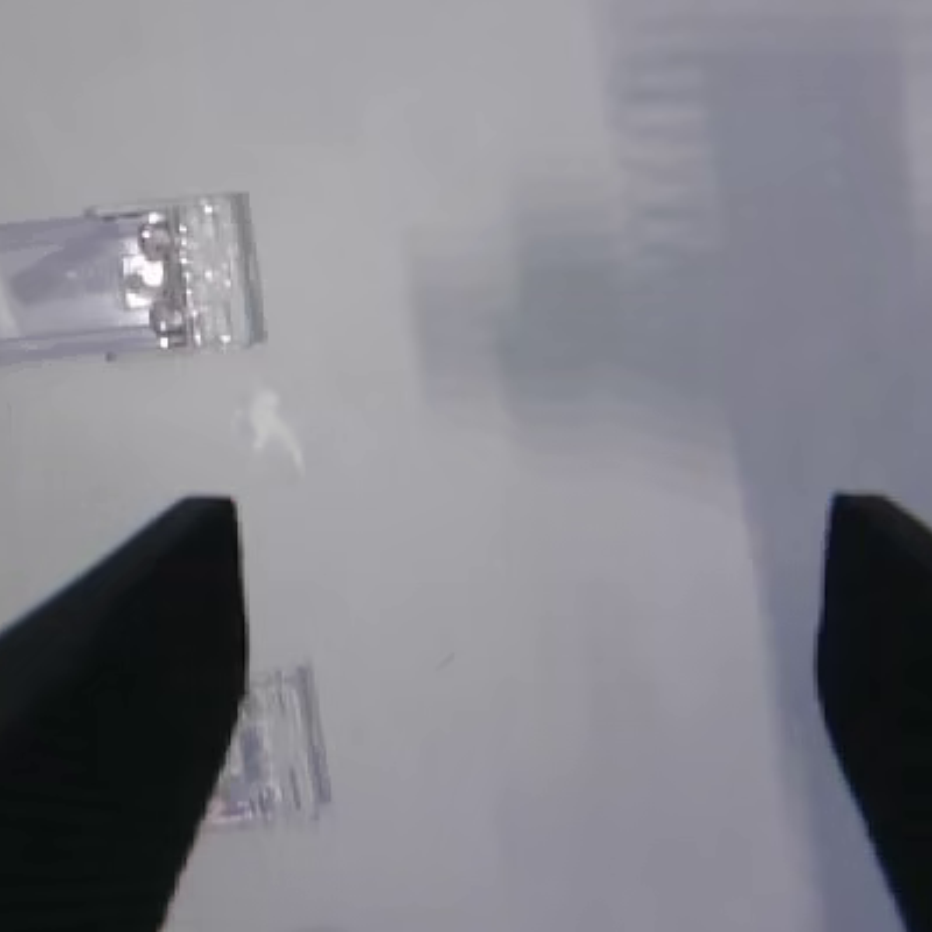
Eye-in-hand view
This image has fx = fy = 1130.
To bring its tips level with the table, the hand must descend 0.167 metres.
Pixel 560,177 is 0.000 metres above the table.
